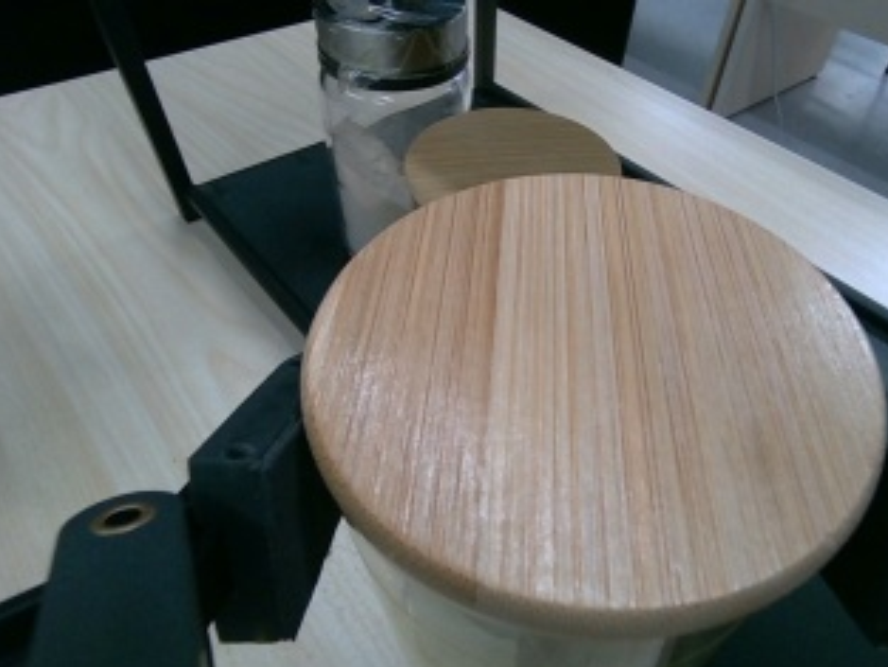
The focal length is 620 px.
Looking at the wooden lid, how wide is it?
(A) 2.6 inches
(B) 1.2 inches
(A) 2.6 inches
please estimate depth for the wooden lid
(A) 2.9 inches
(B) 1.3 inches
(A) 2.9 inches
